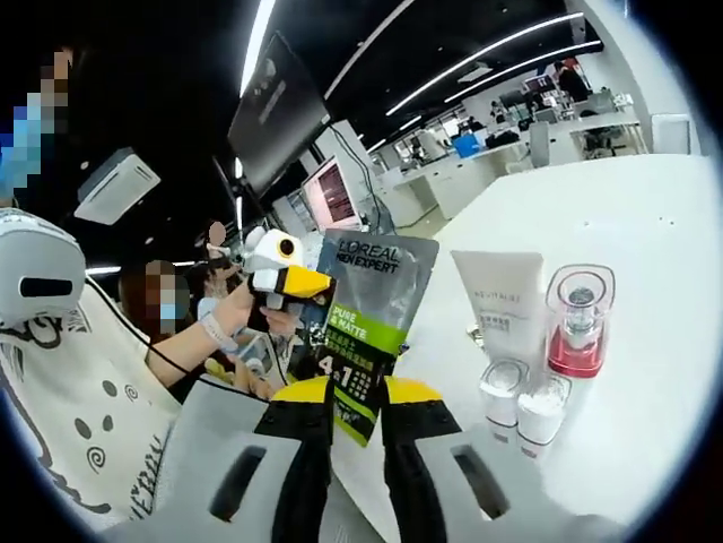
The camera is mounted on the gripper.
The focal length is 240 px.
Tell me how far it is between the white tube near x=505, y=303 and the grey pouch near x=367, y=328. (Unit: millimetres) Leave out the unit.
94
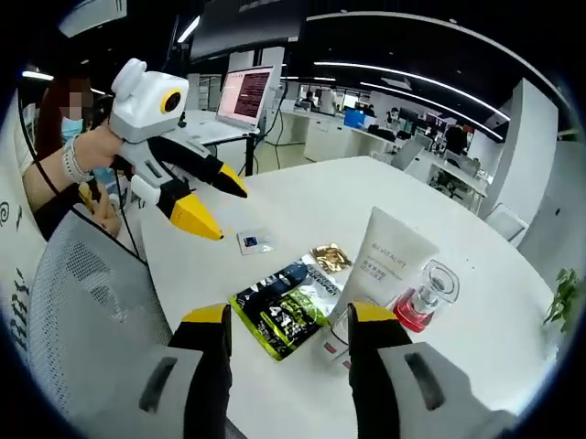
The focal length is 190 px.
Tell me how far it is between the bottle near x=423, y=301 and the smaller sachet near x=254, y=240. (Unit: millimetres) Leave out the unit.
304
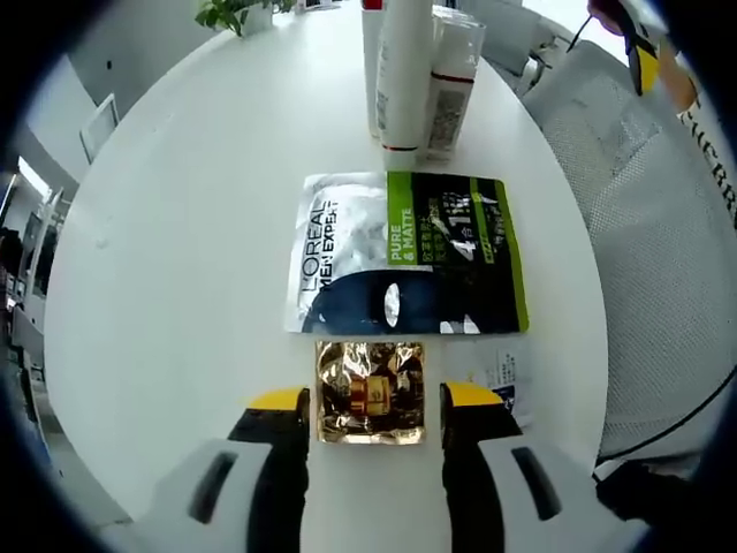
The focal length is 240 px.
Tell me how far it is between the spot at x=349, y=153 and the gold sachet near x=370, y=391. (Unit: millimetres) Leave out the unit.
176
